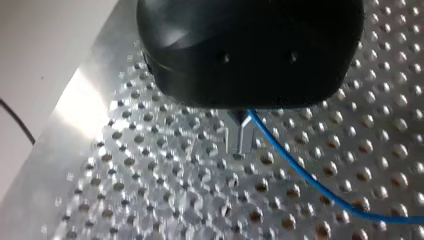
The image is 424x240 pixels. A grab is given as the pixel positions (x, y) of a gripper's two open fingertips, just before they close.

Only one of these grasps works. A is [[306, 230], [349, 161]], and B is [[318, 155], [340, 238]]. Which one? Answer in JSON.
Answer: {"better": "A", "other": "slips"}

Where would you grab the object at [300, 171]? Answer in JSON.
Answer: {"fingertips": [[250, 131], [370, 216]]}

